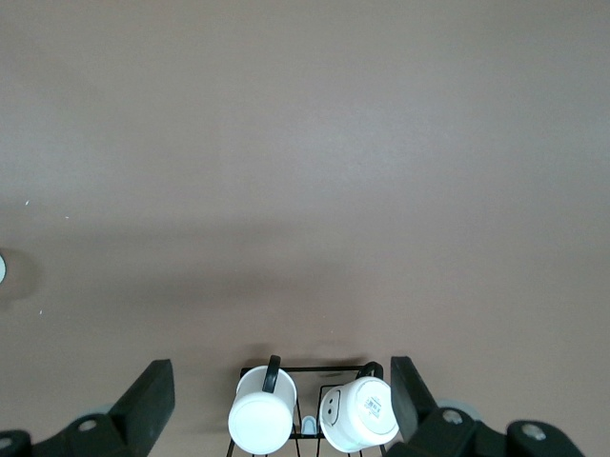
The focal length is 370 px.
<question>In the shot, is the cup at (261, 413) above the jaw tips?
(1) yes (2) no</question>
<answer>2</answer>
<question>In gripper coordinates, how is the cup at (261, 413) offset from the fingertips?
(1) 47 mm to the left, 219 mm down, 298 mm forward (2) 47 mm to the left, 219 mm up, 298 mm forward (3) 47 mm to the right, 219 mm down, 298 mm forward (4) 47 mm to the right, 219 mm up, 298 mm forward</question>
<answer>1</answer>
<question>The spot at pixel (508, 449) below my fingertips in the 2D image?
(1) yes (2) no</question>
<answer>1</answer>
